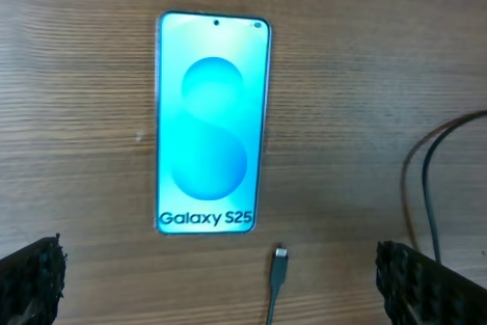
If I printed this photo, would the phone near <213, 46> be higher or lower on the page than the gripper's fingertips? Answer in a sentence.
In the photo, the phone near <213, 46> appears higher than the gripper's fingertips.
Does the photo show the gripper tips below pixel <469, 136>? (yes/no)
Yes.
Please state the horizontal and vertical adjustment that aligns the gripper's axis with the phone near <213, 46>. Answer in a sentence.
The alignment correction needed for the phone near <213, 46> in the gripper frame is 0.3 inches to the left and 1.3 inches up.
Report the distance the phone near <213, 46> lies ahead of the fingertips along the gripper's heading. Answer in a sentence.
The forward offset of the phone near <213, 46> from the gripper's fingertips along the gripper's axis is 5.6 inches.
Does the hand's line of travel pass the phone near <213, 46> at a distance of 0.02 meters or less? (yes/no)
No
